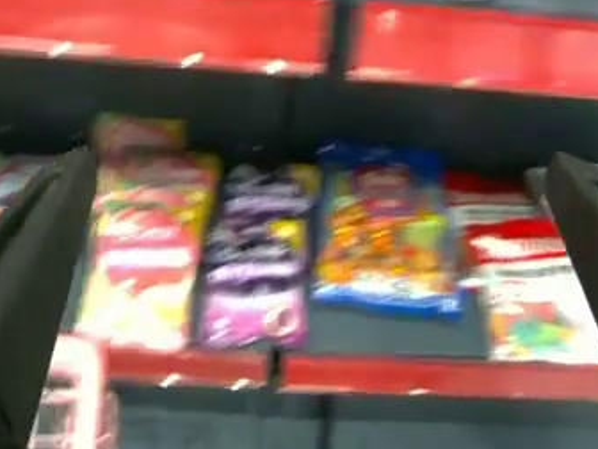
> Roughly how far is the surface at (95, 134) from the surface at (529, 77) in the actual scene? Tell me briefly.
587 millimeters
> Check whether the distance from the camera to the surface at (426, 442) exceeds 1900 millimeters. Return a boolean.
false
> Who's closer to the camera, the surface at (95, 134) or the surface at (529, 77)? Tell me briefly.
The surface at (529, 77) is nearer the lens.
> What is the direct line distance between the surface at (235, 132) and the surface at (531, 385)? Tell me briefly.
My estimate is 459 millimeters.
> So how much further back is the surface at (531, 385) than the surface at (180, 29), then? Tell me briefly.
350 millimeters, approximately.
